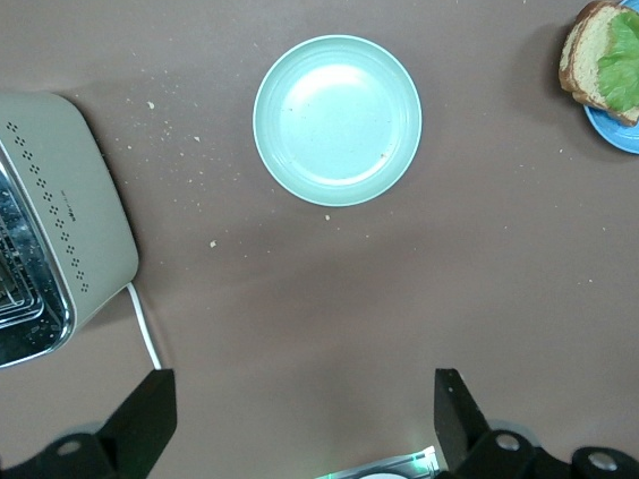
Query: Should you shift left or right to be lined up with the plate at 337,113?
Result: right
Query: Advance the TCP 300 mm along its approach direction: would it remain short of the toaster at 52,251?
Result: no
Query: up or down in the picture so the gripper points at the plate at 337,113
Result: up
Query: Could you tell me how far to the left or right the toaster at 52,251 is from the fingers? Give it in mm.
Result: left 239 mm
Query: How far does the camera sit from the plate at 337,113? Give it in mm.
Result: 530 mm
